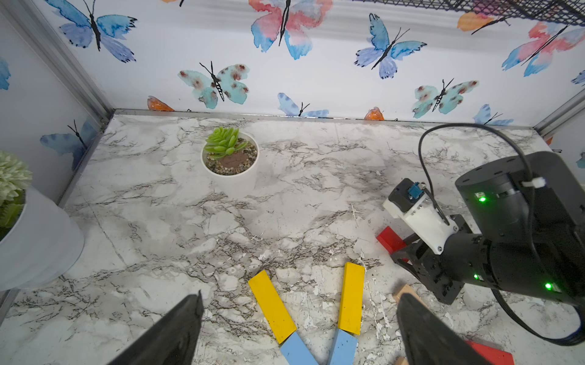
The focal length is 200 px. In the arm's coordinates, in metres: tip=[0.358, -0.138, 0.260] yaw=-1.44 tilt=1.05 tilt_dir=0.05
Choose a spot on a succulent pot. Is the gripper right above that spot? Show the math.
Succulent pot: at (231, 158)
Where the gripper would land: (273, 319)
Gap right in the image ≈ -0.083 m
Gap up in the image ≈ 0.206 m
Image right, in the arm's axes = (cos(yaw), sin(yaw)) = (cos(-1.44), sin(-1.44)) = (0.130, -0.991)
Image up, in the arm's axes = (-sin(yaw), cos(yaw)) = (0.991, 0.130)
Move = gap right × image right + gap up × image up = -0.083 × (0.130, -0.991) + 0.206 × (0.991, 0.130) = (0.193, 0.109) m
New position = tip + move = (0.358, -0.138) + (0.193, 0.109) = (0.551, -0.029) m
Length of the move = √(0.193² + 0.109²) = 0.222 m
Lined up (within 0.02 m)? 0.222 ≥ 0.02, so no
